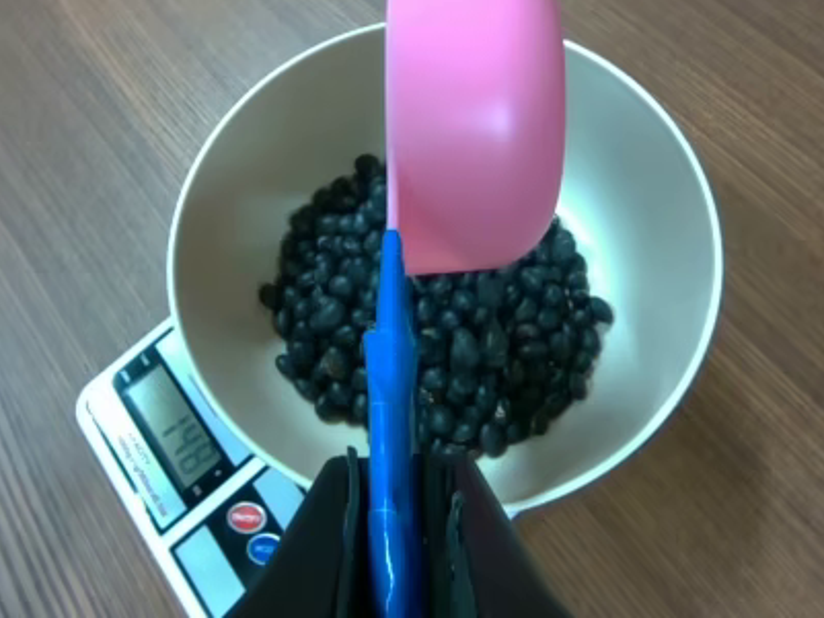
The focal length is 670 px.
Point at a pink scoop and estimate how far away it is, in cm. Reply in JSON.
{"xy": [475, 35], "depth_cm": 12.2}
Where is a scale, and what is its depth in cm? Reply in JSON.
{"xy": [210, 501], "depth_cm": 25.7}
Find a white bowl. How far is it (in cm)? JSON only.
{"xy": [292, 134], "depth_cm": 24.9}
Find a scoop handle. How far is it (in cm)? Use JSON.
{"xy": [387, 341], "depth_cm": 9.0}
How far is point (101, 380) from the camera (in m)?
0.284
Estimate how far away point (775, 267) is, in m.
0.296
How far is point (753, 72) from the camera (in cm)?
33.9
